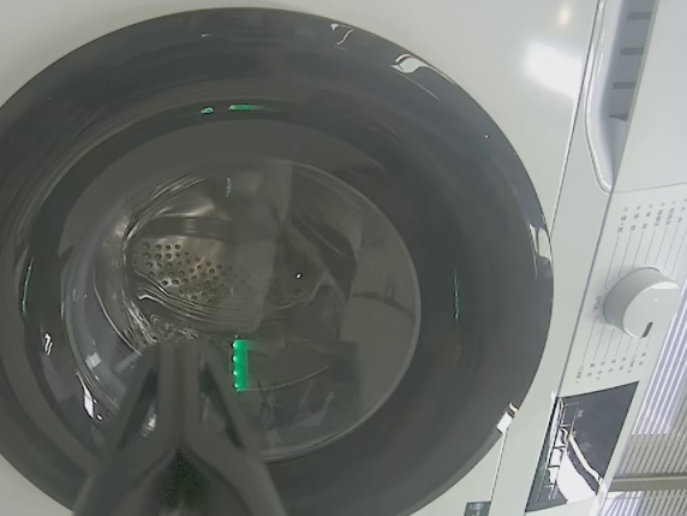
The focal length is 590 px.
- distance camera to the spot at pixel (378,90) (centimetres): 41
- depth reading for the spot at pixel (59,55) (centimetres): 38
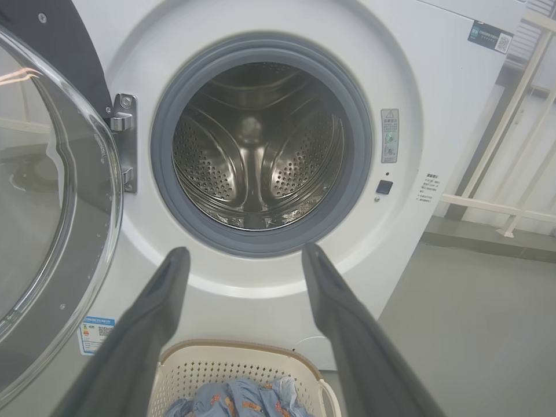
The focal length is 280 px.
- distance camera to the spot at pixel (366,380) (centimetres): 6
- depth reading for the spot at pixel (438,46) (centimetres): 39
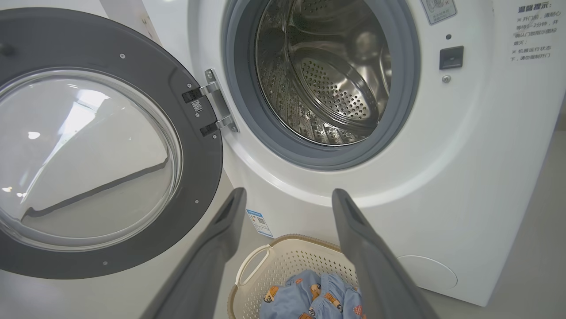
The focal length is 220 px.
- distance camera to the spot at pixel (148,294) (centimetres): 72
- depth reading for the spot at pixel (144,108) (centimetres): 38
